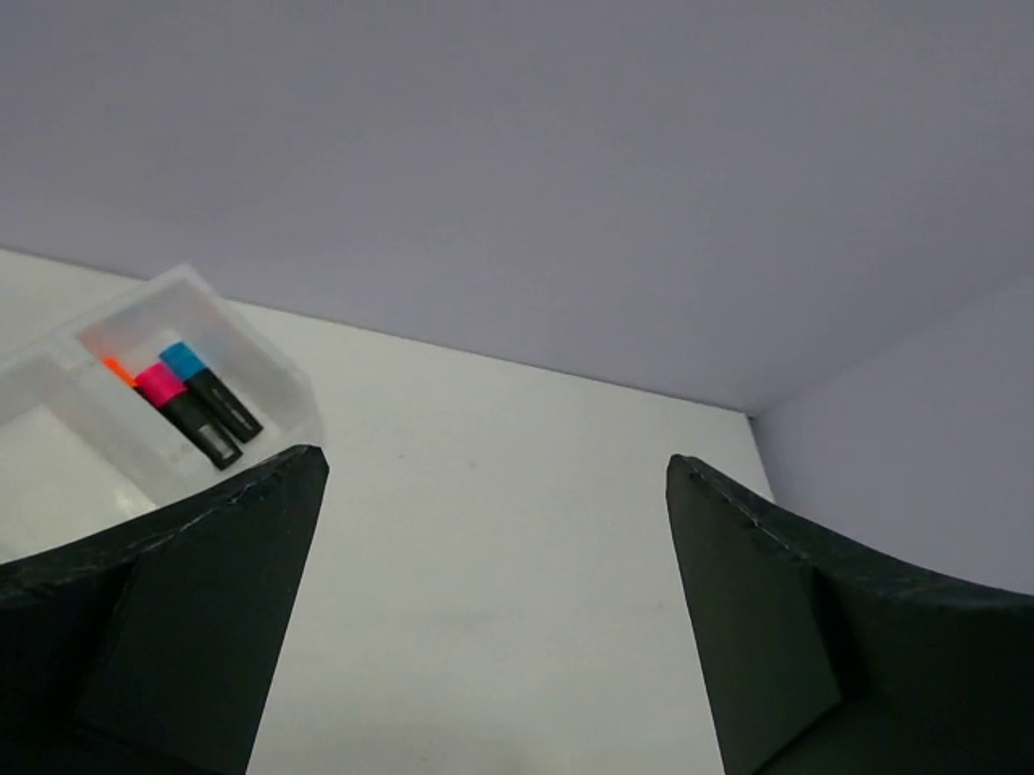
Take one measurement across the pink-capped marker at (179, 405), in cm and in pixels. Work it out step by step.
True size: about 10.6 cm
Endpoints: (143, 369), (235, 461)
Size in pixels = sqrt((235 - 143)^2 + (461 - 369)^2) = 130 px
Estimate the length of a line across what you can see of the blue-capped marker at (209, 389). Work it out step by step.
True size: about 10.6 cm
Endpoints: (170, 347), (254, 436)
Size in pixels = sqrt((254 - 170)^2 + (436 - 347)^2) = 122 px
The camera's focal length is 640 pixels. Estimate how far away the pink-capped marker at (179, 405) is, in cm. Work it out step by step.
Distance from the camera = focal length * true size / size in pixels = 640 * 10.6 / 130 = 52.2 cm
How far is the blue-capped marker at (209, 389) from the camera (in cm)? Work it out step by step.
Distance from the camera = focal length * true size / size in pixels = 640 * 10.6 / 122 = 55.6 cm
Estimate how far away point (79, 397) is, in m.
0.446
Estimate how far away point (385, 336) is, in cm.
70.2
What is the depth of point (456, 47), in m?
0.421
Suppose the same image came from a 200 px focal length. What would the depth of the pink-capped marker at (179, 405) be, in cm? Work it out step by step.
Distance from the camera = focal length * true size / size in pixels = 200 * 10.6 / 130 = 16.3 cm
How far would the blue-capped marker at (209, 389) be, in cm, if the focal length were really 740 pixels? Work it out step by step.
Distance from the camera = focal length * true size / size in pixels = 740 * 10.6 / 122 = 64.3 cm
